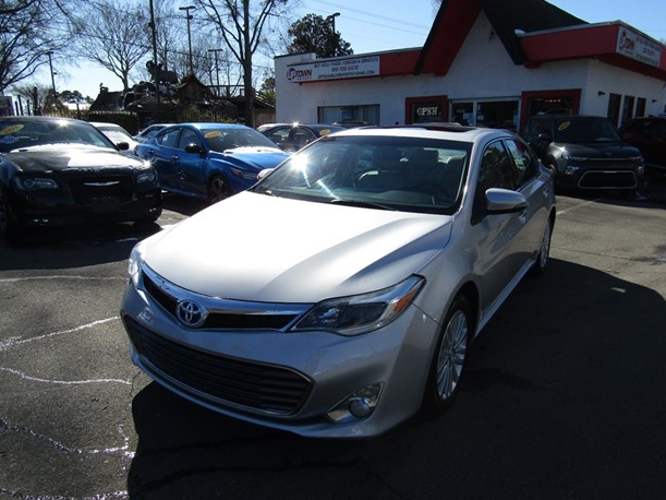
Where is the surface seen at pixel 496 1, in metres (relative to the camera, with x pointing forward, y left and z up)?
(15.88, -5.23, 7.93)

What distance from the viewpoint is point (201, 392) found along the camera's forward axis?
2.45m

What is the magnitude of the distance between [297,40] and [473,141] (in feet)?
157

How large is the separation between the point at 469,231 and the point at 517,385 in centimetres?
107

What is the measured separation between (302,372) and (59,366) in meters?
2.10

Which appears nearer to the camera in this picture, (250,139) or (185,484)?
(185,484)

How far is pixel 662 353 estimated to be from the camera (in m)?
3.70

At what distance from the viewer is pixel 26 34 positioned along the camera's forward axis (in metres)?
27.9

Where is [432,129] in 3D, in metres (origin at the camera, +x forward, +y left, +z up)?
(4.10, -0.82, 0.99)

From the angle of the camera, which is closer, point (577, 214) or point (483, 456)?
point (483, 456)

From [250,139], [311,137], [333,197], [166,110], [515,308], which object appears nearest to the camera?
[333,197]

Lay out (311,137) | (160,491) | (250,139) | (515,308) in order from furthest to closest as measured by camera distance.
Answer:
(311,137) > (250,139) > (515,308) > (160,491)

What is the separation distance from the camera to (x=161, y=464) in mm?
2443

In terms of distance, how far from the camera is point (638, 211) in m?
9.69

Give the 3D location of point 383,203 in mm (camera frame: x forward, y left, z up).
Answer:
(3300, -332, 306)

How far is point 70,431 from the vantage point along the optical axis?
8.81 feet

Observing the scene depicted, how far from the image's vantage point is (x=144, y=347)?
8.93ft

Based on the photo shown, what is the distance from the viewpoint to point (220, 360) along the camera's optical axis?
2.30 metres

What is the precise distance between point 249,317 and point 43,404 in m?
1.58

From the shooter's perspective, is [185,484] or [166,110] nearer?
[185,484]

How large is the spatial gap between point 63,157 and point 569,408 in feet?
21.1

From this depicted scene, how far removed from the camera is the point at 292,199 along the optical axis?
356cm

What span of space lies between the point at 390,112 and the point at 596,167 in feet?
33.4
